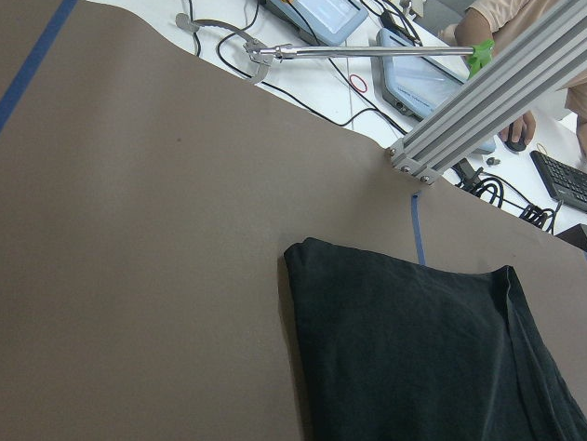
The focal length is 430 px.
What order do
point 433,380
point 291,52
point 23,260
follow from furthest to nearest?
point 291,52 → point 433,380 → point 23,260

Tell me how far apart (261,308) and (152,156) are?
14.9 centimetres

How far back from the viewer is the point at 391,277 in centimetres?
41.4

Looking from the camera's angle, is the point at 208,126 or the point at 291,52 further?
the point at 291,52

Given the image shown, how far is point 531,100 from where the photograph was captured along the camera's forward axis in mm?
432

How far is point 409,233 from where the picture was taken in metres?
0.478

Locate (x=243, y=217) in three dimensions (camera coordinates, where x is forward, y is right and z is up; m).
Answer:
(0.365, -0.042, 0.003)

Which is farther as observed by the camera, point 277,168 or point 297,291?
point 277,168

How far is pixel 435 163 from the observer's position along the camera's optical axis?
50.9 centimetres

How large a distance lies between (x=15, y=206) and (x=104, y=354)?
0.361ft

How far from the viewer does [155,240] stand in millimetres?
312

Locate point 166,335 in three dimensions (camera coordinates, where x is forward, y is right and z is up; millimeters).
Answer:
(283, -83, -75)

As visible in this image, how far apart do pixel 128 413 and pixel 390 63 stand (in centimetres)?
78.1

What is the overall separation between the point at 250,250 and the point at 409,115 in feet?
1.968

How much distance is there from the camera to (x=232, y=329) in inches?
12.17

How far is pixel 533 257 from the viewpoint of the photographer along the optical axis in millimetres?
605

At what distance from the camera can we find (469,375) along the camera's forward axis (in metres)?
0.410

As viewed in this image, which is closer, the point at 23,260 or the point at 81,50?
the point at 23,260

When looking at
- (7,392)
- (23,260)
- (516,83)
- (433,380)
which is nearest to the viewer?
(7,392)

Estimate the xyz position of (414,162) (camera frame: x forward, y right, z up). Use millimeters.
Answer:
(507, 142, 68)

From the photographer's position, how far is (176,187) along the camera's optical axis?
0.344 meters

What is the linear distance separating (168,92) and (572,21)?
1.157ft

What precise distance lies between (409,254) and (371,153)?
0.432ft
